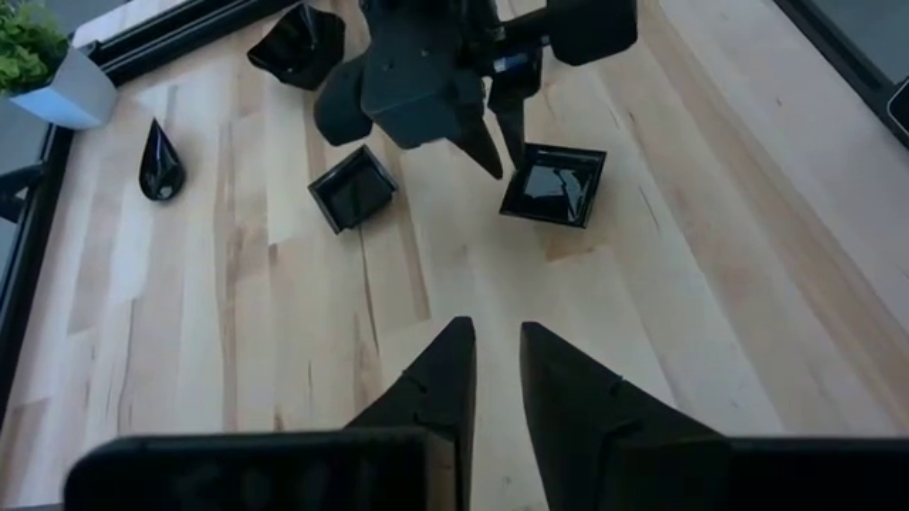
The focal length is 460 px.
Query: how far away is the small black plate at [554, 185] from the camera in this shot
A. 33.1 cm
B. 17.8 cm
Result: A
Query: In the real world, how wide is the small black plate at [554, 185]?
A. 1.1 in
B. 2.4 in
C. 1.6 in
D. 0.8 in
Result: B
